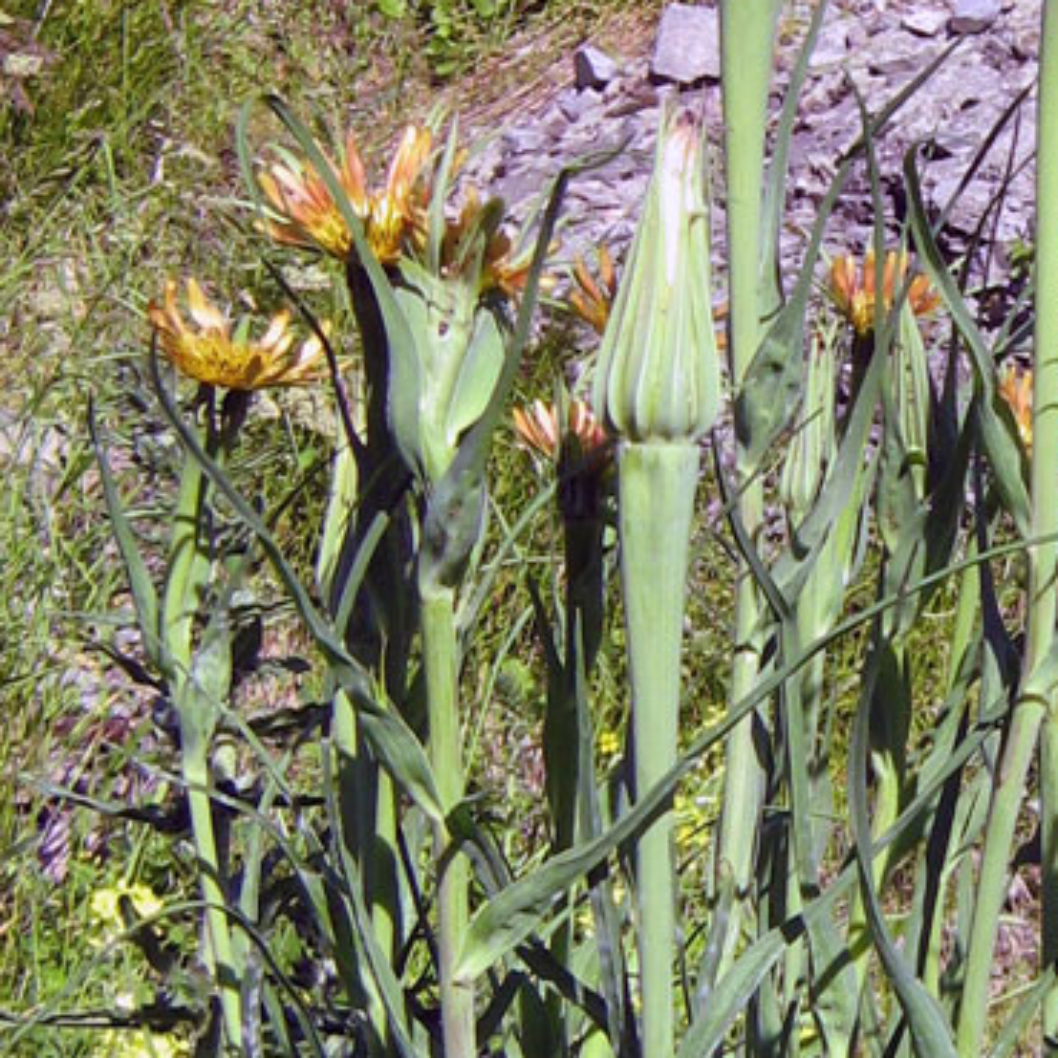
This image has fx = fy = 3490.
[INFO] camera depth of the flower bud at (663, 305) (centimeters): 62.8
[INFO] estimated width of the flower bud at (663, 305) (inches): 0.7
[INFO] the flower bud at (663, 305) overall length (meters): 0.059
